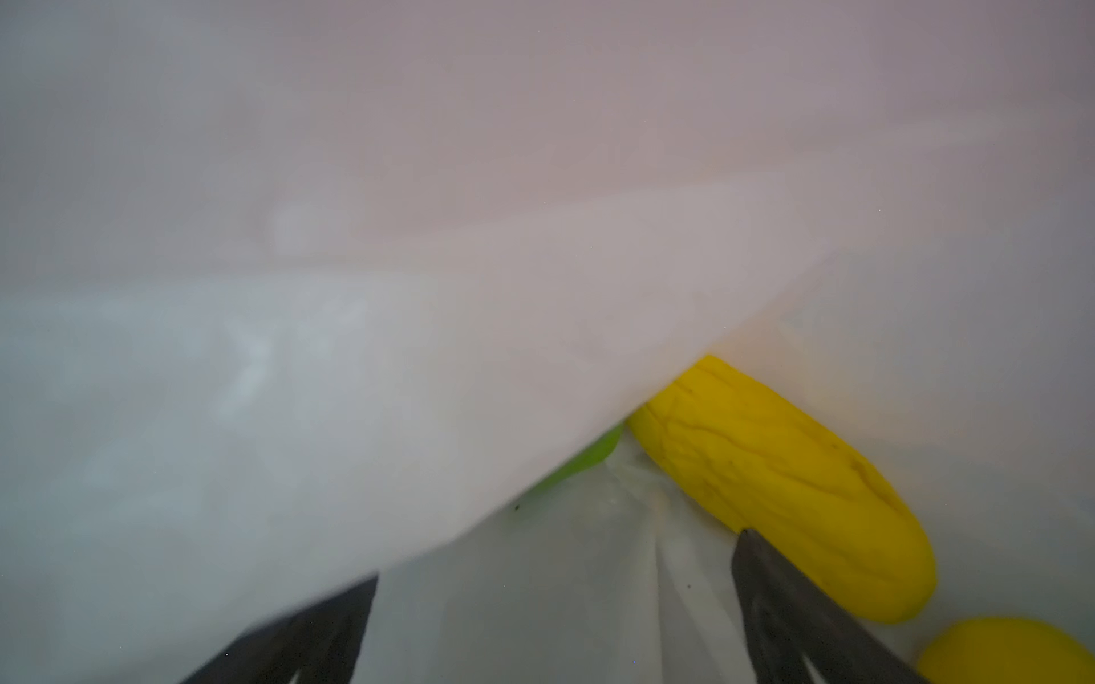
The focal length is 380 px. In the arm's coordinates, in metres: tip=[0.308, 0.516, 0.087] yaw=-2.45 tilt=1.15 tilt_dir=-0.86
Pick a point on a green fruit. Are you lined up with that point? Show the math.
Green fruit: at (586, 462)
Spot straight below the gripper: (555, 591)
Gap right in the picture: about 0.015 m
Gap up in the picture: about 0.045 m
Picture right, in the arm's axes = (cos(yaw), sin(yaw)) = (cos(-2.45), sin(-2.45)) = (-0.770, -0.638)
Picture up, in the arm's axes = (-sin(yaw), cos(yaw)) = (0.638, -0.770)
Move = gap right * picture right + gap up * picture up = 0.015 * (-0.770, -0.638) + 0.045 * (0.638, -0.770) = (0.017, -0.044) m
Target = tip + move = (0.308, 0.516) + (0.017, -0.044) = (0.325, 0.472) m
Length of the move = sqrt(0.017^2 + (-0.044)^2) = 0.047 m
Lined up (within 0.02 m)? 0.047 >= 0.02, so no
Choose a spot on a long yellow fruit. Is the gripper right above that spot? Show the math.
Long yellow fruit: at (782, 492)
Spot straight below the gripper: (555, 591)
Gap right in the picture: about 0.074 m
Gap up in the picture: about 0.019 m
Picture right, in the arm's axes = (cos(yaw), sin(yaw)) = (cos(-2.45), sin(-2.45)) = (-0.770, -0.638)
Picture up, in the arm's axes = (-sin(yaw), cos(yaw)) = (0.638, -0.770)
Move = gap right * picture right + gap up * picture up = 0.074 * (-0.770, -0.638) + 0.019 * (0.638, -0.770) = (-0.045, -0.062) m
Target = tip + move = (0.308, 0.516) + (-0.045, -0.062) = (0.263, 0.454) m
Length of the move = sqrt((-0.045)^2 + (-0.062)^2) = 0.077 m
Lined up (within 0.02 m)? 0.077 >= 0.02, so no
